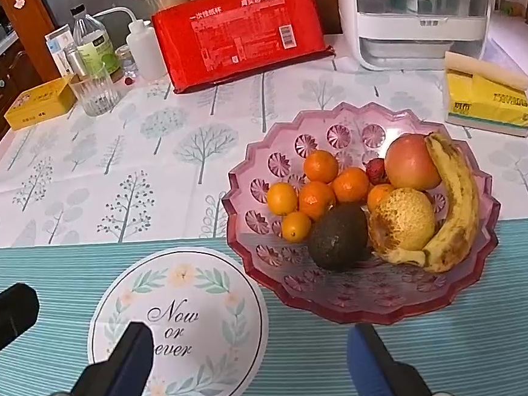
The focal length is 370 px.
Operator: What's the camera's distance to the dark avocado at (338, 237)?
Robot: 33.9 cm.
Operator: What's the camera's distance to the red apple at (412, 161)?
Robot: 34.0 cm.
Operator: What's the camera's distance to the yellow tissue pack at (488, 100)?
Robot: 41.5 cm.
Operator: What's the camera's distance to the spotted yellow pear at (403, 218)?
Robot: 30.9 cm.
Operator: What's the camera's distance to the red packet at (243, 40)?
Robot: 57.4 cm.
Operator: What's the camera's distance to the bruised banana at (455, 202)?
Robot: 30.0 cm.
